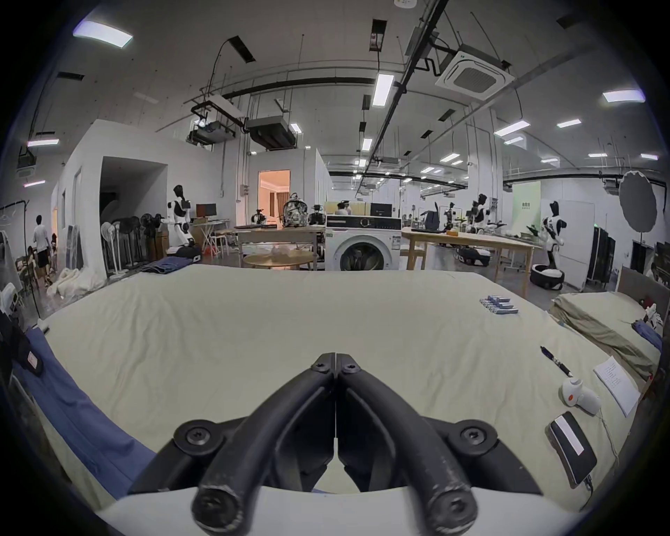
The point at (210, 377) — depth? About 11.7 inches
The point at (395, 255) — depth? About 60.4 inches
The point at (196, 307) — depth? About 21.7 inches
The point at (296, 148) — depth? About 228.7 inches
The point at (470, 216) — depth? About 170.4 inches
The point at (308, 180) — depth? About 240.3 inches
